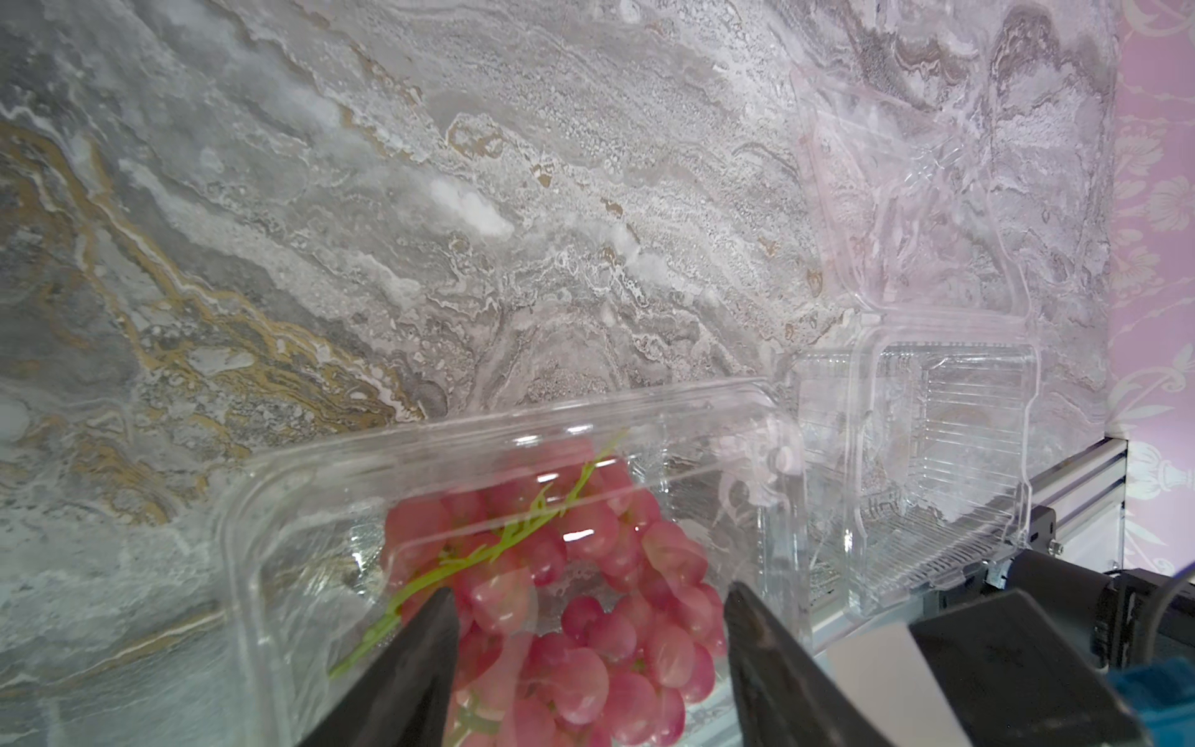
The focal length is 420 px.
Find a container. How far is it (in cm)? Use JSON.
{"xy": [346, 517], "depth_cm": 14.9}
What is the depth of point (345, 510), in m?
0.149
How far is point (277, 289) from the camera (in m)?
0.140
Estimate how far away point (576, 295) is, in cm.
18.5
